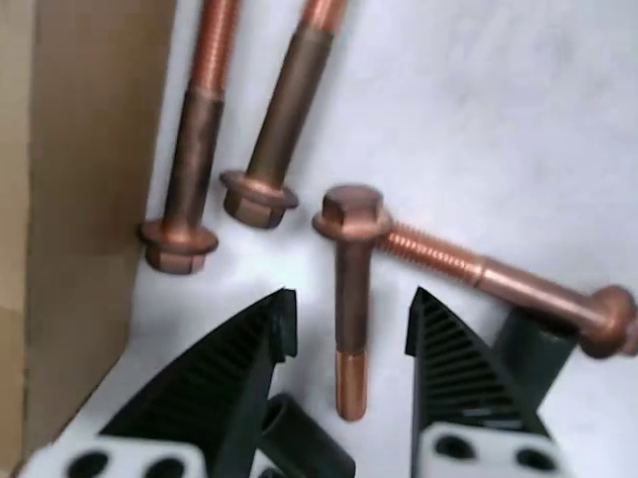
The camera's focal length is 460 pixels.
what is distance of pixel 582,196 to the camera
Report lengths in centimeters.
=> Roughly 12.4 centimeters from the viewpoint.
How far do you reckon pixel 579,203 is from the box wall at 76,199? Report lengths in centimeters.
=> 12.3 centimeters or so.
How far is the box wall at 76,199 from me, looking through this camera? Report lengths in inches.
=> Somewhere near 3.5 inches.
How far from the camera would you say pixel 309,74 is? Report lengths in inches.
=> It's roughly 4.3 inches from the lens.
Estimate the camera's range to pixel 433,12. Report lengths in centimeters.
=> About 10.9 centimeters from the camera.
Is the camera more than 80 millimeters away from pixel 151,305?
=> yes
